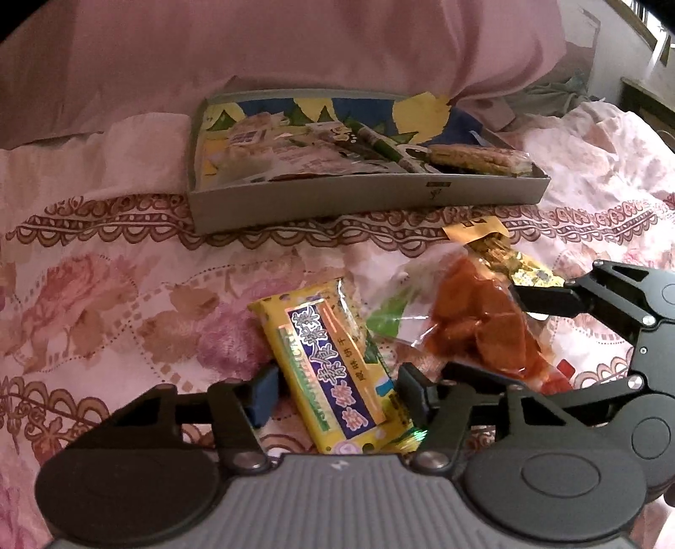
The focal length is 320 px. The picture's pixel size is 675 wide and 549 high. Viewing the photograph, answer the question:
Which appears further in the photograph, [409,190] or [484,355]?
[409,190]

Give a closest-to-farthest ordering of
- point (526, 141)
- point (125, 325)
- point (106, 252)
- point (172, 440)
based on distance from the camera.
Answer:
point (172, 440) < point (125, 325) < point (106, 252) < point (526, 141)

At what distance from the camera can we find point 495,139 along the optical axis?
0.34m

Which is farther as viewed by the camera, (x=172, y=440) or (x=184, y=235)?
(x=184, y=235)

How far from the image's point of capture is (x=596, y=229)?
28.0 cm

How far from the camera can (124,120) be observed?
0.830 ft

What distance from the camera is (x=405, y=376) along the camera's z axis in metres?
0.13

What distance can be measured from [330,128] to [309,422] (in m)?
0.30

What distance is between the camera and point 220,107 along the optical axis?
33.2 cm

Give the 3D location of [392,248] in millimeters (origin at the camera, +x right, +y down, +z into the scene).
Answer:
(36, -31, 219)

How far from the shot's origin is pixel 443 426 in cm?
7.3

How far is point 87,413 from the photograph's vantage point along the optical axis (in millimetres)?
110

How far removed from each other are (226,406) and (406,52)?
0.53 meters

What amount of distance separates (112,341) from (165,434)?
117mm

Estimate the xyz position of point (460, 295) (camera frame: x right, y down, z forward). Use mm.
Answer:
(72, 1, 181)

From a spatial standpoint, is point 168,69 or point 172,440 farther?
point 168,69

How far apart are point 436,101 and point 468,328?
1.300 ft

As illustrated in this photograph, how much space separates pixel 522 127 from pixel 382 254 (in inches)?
18.54

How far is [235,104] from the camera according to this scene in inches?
13.30

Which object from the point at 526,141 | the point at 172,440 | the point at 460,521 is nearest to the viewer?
the point at 460,521

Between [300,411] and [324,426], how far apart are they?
13 mm

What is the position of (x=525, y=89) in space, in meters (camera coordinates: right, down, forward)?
(0.418, -0.462, 0.508)

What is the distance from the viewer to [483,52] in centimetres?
34.8
